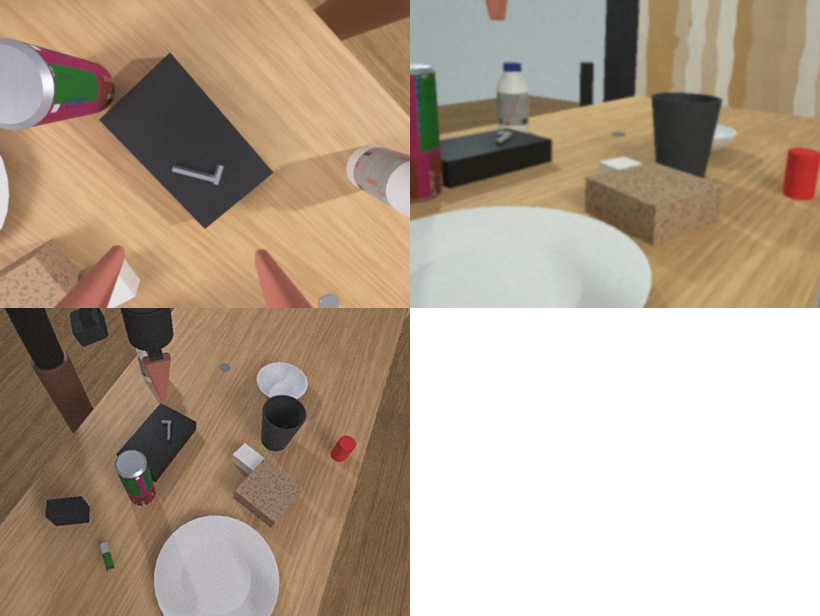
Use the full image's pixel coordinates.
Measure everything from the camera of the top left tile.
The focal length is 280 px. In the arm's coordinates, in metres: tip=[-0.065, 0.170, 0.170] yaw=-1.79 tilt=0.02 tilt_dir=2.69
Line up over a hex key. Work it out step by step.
Hex key: pixel (201, 174)
Going straight down, the gripper lands at: (194, 171)
Offset right in the picture ≈ 0.007 m
Offset up in the picture ≈ -0.003 m
Picture right, in the arm's axes = (cos(yaw), sin(yaw)) = (cos(-1.79), sin(-1.79)) = (-0.217, -0.976)
Picture up, in the arm's axes = (-sin(yaw), cos(yaw)) = (0.976, -0.217)
Move = offset right × picture right + offset up × picture up = 0.007 × (-0.217, -0.976) + (-0.003) × (0.976, -0.217) = (-0.004, -0.006) m
Target = tip + move = (-0.065, 0.170) + (-0.004, -0.006) = (-0.069, 0.164) m
Distance to move = √((-0.004)² + (-0.006)²) = 0.007 m
Already lined up (within 0.02 m)? 0.007 < 0.02, so yes
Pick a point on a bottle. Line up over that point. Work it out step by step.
Bottle: pixel (382, 175)
Going straight down, the gripper lands at: (194, 171)
Offset right in the picture ≈ 0.173 m
Offset up in the picture ≈ 0.010 m
Picture right, in the arm's axes = (cos(yaw), sin(yaw)) = (cos(-1.79), sin(-1.79)) = (-0.217, -0.976)
Picture up, in the arm's axes = (-sin(yaw), cos(yaw)) = (0.976, -0.217)
Move = offset right × picture right + offset up × picture up = 0.173 × (-0.217, -0.976) + 0.010 × (0.976, -0.217) = (-0.028, -0.171) m
Target = tip + move = (-0.065, 0.170) + (-0.028, -0.171) = (-0.093, -0.001) m
Distance to move = √((-0.028)² + (-0.171)²) = 0.173 m
Already lined up (within 0.02 m)? 0.173 ≥ 0.02, so no
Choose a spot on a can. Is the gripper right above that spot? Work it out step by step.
Can: pixel (48, 86)
Going straight down, the gripper lands at: (194, 171)
Offset right in the picture ≈ -0.088 m
Offset up in the picture ≈ 0.077 m
Picture right, in the arm's axes = (cos(yaw), sin(yaw)) = (cos(-1.79), sin(-1.79)) = (-0.217, -0.976)
Picture up, in the arm's axes = (-sin(yaw), cos(yaw)) = (0.976, -0.217)
Move = offset right × picture right + offset up × picture up = -0.088 × (-0.217, -0.976) + 0.077 × (0.976, -0.217) = (0.094, 0.069) m
Target = tip + move = (-0.065, 0.170) + (0.094, 0.069) = (0.029, 0.239) m
Distance to move = √(0.094² + 0.069²) = 0.117 m
Lined up (within 0.02 m)? 0.117 ≥ 0.02, so no
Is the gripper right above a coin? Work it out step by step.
Coin: pixel (329, 302)
Going straight down, the gripper lands at: (194, 171)
Offset right in the picture ≈ 0.177 m
Offset up in the picture ≈ -0.175 m
Picture right, in the arm's axes = (cos(yaw), sin(yaw)) = (cos(-1.79), sin(-1.79)) = (-0.217, -0.976)
Picture up, in the arm's axes = (-sin(yaw), cos(yaw)) = (0.976, -0.217)
Move = offset right × picture right + offset up × picture up = 0.177 × (-0.217, -0.976) + (-0.175) × (0.976, -0.217) = (-0.209, -0.135) m
Target = tip + move = (-0.065, 0.170) + (-0.209, -0.135) = (-0.274, 0.035) m
Distance to move = √((-0.209)² + (-0.135)²) = 0.249 m
Lined up (within 0.02 m)? 0.249 ≥ 0.02, so no
